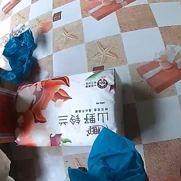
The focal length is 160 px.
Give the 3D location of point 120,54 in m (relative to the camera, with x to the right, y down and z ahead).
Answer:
(0.047, -0.061, 0.265)

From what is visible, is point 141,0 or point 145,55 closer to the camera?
point 145,55

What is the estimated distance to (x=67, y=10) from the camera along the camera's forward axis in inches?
12.95

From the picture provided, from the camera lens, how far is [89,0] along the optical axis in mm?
318

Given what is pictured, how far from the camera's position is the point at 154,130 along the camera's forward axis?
220 millimetres

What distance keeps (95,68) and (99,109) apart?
0.10m

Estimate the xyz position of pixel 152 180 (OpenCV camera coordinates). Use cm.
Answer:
(8.7, 12.6, 19.6)

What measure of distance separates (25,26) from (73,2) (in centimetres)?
12.8

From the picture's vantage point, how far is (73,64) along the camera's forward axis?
28.9 centimetres

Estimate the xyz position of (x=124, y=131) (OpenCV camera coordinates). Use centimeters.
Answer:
(4.7, 5.7, 22.4)

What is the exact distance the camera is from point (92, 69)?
0.28 meters

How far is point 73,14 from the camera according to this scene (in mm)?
321

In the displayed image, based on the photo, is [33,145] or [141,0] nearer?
[33,145]

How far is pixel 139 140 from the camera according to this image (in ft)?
0.73

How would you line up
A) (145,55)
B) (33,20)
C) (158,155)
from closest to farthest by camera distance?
(158,155)
(145,55)
(33,20)

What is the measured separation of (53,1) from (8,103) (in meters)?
0.27

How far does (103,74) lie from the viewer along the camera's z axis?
0.20 metres

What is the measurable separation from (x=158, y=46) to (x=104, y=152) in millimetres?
213

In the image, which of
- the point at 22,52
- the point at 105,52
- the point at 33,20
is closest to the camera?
the point at 105,52

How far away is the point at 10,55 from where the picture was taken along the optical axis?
1.040ft

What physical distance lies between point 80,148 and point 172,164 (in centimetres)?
14.4

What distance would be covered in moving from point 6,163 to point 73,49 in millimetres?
250

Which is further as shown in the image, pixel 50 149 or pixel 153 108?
pixel 50 149
